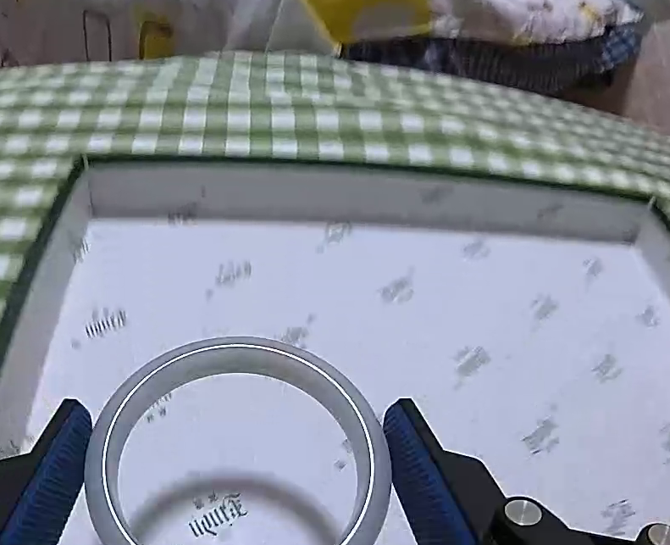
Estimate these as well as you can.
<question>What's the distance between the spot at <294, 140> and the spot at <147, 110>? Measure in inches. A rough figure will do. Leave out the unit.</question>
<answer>4</answer>
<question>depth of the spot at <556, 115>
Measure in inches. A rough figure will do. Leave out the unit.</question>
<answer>20</answer>
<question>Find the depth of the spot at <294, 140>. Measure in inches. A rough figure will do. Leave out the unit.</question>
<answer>13</answer>
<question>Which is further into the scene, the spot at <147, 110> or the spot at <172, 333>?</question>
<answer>spot at <147, 110></answer>
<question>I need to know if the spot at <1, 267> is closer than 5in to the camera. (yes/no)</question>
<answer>no</answer>
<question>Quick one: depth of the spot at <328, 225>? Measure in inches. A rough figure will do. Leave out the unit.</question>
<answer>10</answer>
